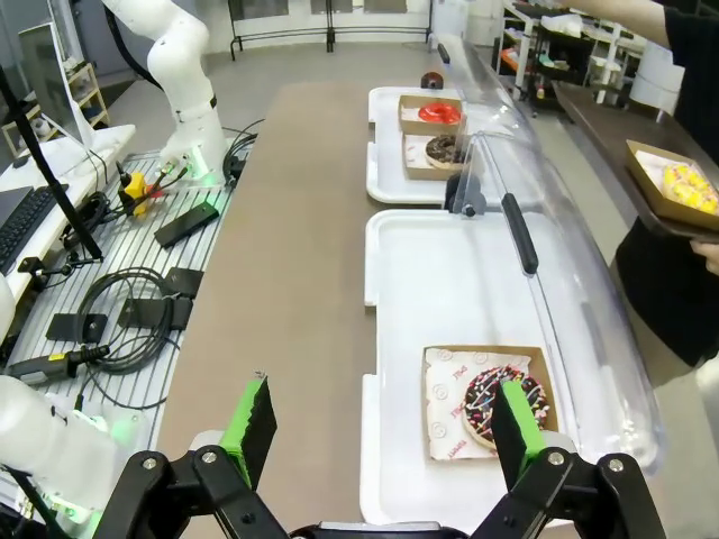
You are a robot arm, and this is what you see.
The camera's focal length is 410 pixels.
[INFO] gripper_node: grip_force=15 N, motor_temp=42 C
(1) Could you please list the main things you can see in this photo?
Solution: I can see donuts in cardboard boxes, white trays with clear covers, a brown table, a white robot arm, black cables, a keyboard, a monitor and a person holding a tray.
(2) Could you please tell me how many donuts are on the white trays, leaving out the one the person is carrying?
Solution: There are three donuts on the white trays.
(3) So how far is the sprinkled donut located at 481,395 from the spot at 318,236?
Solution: About 34.4 centimetres apart.
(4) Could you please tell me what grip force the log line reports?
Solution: 15 N
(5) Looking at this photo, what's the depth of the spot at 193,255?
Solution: About 81.3 centimetres from the camera.
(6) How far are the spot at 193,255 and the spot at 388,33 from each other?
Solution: I get 424.1 centimetres.
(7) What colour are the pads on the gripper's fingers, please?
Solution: The pads on the gripper's fingers are bright green and black.
